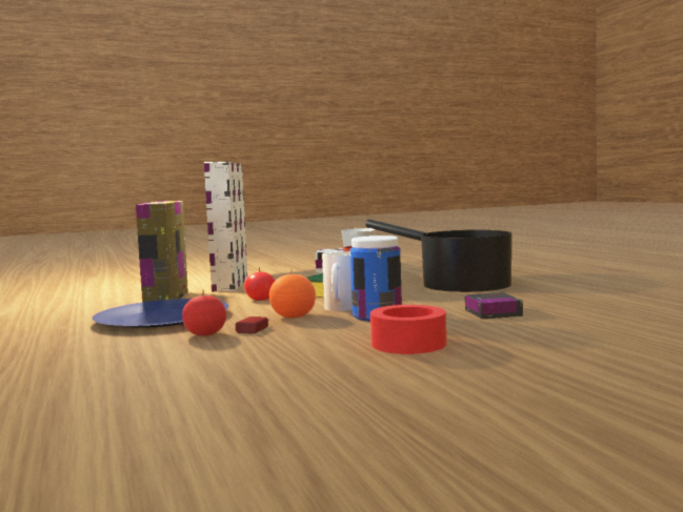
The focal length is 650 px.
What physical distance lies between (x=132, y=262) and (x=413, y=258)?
36.43 inches

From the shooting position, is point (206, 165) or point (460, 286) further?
point (206, 165)

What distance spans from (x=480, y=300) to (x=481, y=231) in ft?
1.417

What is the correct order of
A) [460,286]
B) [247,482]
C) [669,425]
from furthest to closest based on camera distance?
[460,286] → [669,425] → [247,482]

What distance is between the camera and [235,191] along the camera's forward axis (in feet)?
5.032

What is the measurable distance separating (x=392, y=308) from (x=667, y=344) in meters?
0.389

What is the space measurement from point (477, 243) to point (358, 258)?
348 mm

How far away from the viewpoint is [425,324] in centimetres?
90.0

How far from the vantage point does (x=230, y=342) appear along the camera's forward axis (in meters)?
1.011

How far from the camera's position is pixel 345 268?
3.952ft

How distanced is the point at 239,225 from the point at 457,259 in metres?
0.546

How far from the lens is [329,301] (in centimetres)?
121.9

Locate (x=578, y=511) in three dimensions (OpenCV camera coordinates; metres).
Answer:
(0.171, 0.184, 0.470)

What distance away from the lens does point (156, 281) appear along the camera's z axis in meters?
1.326

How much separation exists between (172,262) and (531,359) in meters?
0.794

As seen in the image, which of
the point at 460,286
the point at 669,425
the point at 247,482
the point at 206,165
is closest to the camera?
the point at 247,482

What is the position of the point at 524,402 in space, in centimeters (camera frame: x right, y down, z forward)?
(19.6, 15.7, 69.5)

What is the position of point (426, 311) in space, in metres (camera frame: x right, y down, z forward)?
(0.128, 0.084, 0.973)

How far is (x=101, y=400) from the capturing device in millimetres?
762

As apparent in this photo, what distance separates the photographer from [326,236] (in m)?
2.864

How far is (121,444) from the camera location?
62.9cm
